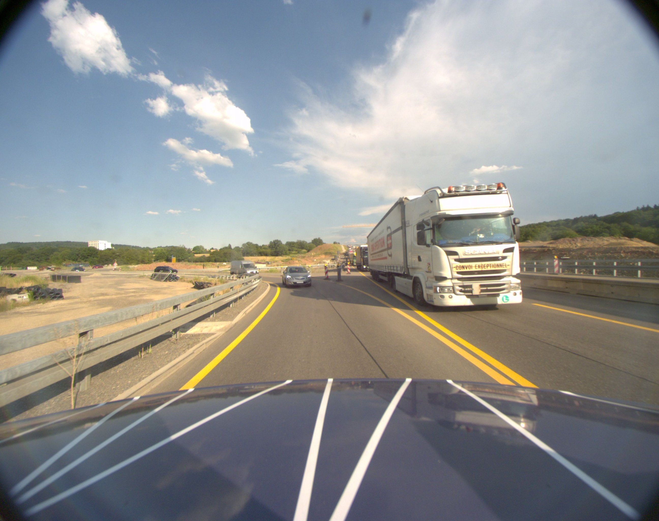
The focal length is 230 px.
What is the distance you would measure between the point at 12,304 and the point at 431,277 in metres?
31.1

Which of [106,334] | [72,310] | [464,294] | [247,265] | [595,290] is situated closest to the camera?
[106,334]

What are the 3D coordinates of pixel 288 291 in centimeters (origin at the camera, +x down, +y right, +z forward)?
(175, -263, 1442)

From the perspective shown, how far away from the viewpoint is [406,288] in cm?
892

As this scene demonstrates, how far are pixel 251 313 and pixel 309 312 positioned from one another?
202cm

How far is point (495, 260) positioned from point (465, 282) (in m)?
0.98

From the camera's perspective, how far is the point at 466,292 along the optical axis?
6.50 metres

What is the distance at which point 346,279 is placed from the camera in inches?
850

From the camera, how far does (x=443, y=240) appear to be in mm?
8637

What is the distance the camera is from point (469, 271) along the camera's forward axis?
21.1ft

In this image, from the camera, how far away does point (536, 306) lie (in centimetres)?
736

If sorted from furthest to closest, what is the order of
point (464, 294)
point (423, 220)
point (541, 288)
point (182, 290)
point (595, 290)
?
1. point (182, 290)
2. point (541, 288)
3. point (595, 290)
4. point (423, 220)
5. point (464, 294)

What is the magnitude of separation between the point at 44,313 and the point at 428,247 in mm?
21912

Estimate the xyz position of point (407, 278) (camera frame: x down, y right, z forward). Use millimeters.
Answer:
(687, 3327, 10045)

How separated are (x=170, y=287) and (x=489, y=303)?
33.9 m

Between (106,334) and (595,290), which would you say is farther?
(595,290)

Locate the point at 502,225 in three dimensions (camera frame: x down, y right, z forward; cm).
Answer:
(-111, 502, 676)

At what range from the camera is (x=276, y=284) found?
19.6m

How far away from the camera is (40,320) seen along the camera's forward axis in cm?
1153

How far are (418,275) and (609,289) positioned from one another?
6247 millimetres

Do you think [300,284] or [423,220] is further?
[300,284]

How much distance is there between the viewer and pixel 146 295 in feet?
74.6

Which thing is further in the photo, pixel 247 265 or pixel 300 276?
pixel 247 265
